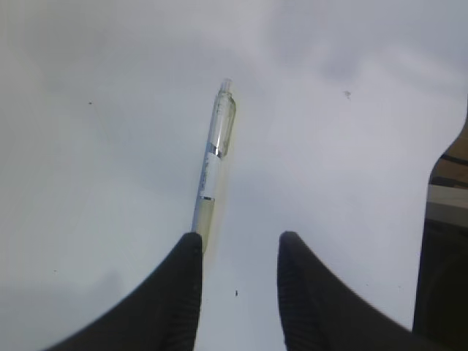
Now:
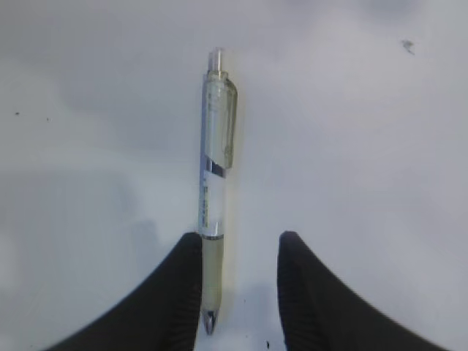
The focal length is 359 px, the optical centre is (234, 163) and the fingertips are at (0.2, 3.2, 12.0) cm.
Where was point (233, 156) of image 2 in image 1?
[228, 148]
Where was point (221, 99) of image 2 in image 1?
[225, 108]
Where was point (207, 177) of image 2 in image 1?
[209, 157]
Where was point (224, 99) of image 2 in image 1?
[228, 109]
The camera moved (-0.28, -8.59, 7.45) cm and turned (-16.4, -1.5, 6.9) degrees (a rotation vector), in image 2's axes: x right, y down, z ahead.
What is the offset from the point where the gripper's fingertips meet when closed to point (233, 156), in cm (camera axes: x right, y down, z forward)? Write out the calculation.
Match in image 1: (228, 148)
Lens distortion: small
With the camera's turn undone = (228, 148) rotated by (16.4, 1.5, -6.9) degrees = (229, 41)
Disparity in y = 41 - 156 = -115 px
Pixels from centre = 41 - 163 = -122 px
Depth = (focal length * move down - pixels from centre * move ahead) / disparity = (359 * (-8.59) - (-122) * 7.45) / (-115) = (-3083.81 - (-908.9)) / (-115) = -2174.91 / (-115) = 18.9 cm
Right of the camera = (x - centre x) * depth / focal length = (233 - 234) * 18.9 / 359 = -0.1 cm
Down from the camera = (y - centre y) * depth / focal length = (156 - 163) * 18.9 / 359 = -0.4 cm
Offset = (right, down, depth) - fingertips = (-0.1, -0.4, 18.9) - (0.2, 3.2, 12.0) = (-0.3, -3.6, 6.9) cm
If I closed now, would that point be between the fingertips? no
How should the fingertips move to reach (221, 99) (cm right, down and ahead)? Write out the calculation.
Match in image 1: (225, 108)
Lens distortion: small
With the camera's turn undone = (225, 108) rotated by (16.4, 1.5, -6.9) degrees = (220, -4)
Disparity in y = -4 - 99 = -103 px
Pixels from centre = -4 - 163 = -167 px
Depth = (focal length * move down - pixels from centre * move ahead) / disparity = (359 * (-8.59) - (-167) * 7.45) / (-103) = (-3083.81 - (-1244.15)) / (-103) = -1839.66 / (-103) = 17.9 cm
Right of the camera = (x - centre x) * depth / focal length = (221 - 234) * 17.9 / 359 = -0.6 cm
Down from the camera = (y - centre y) * depth / focal length = (99 - 163) * 17.9 / 359 = -3.2 cm
Offset = (right, down, depth) - fingertips = (-0.6, -3.2, 17.9) - (0.2, 3.2, 12.0) = (-0.8, -6.4, 5.9) cm
If I closed now, would that point be between the fingertips? no
